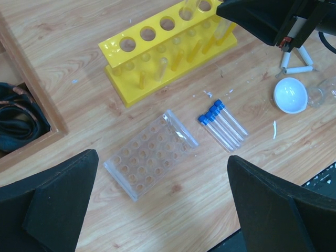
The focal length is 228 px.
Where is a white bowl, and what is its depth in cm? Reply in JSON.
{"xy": [290, 95], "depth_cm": 40.6}
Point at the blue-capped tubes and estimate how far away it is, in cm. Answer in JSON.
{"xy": [222, 123], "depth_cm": 39.8}
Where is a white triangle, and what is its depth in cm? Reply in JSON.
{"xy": [298, 62], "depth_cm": 43.3}
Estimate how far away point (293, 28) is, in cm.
22.5
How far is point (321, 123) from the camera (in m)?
0.424
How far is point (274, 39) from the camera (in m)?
0.250
